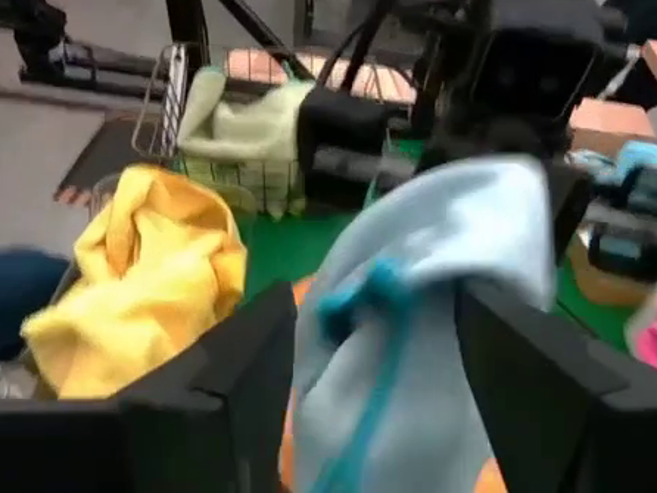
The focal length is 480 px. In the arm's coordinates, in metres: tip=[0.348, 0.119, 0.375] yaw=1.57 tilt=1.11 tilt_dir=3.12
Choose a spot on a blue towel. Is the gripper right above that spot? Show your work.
Blue towel: pixel (389, 431)
Spot straight below the gripper: (364, 349)
Error right in the picture: about 0.008 m
Error up in the picture: about -0.015 m
Picture right, in the arm's axes = (cos(yaw), sin(yaw)) = (cos(1.57), sin(1.57)) = (0.001, 1.000)
Picture up, in the arm's axes = (-sin(yaw), cos(yaw)) = (-1.000, 0.001)
Move = error right * picture right + error up * picture up = 0.008 * (0.001, 1.000) + (-0.015) * (-1.000, 0.001) = (0.015, 0.008) m
Target = tip + move = (0.348, 0.119) + (0.015, 0.008) = (0.363, 0.127) m
Length of the move = sqrt(0.015^2 + 0.008^2) = 0.017 m
Lined up (within 0.02 m)? 0.017 < 0.02, so yes
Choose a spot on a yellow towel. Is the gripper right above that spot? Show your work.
Yellow towel: pixel (159, 250)
Spot straight below the gripper: (364, 349)
Error right in the picture: about -0.146 m
Error up in the picture: about 0.212 m
Picture right, in the arm's axes = (cos(yaw), sin(yaw)) = (cos(1.57), sin(1.57)) = (0.001, 1.000)
Picture up, in the arm's axes = (-sin(yaw), cos(yaw)) = (-1.000, 0.001)
Move = error right * picture right + error up * picture up = -0.146 * (0.001, 1.000) + 0.212 * (-1.000, 0.001) = (-0.212, -0.146) m
Target = tip + move = (0.348, 0.119) + (-0.212, -0.146) = (0.136, -0.027) m
Length of the move = sqrt((-0.212)^2 + (-0.146)^2) = 0.257 m
Lined up (within 0.02 m)? 0.257 >= 0.02, so no
